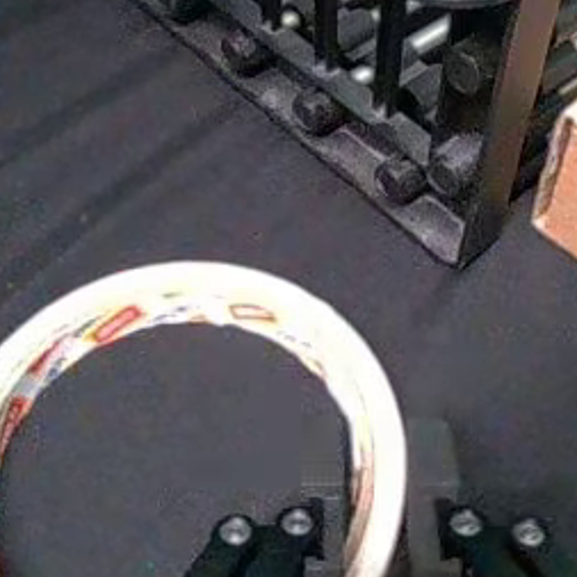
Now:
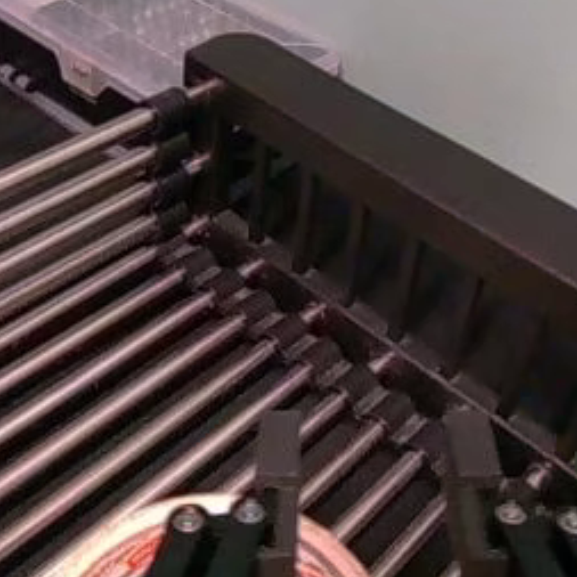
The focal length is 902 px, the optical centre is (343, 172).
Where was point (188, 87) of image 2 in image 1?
out of view
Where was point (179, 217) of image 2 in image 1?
out of view
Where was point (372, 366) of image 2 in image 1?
out of view
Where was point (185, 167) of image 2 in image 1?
out of view
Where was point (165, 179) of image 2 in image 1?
out of view
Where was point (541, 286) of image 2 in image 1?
out of view
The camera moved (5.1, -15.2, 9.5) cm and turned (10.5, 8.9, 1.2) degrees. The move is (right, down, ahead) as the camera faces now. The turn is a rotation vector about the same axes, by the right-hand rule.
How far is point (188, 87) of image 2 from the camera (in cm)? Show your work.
Same point in image 1: out of view, so can't triangulate
Depth by eye ≈ 32.9 cm
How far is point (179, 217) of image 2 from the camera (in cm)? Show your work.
Same point in image 1: out of view, so can't triangulate
Depth by eye ≈ 34.8 cm
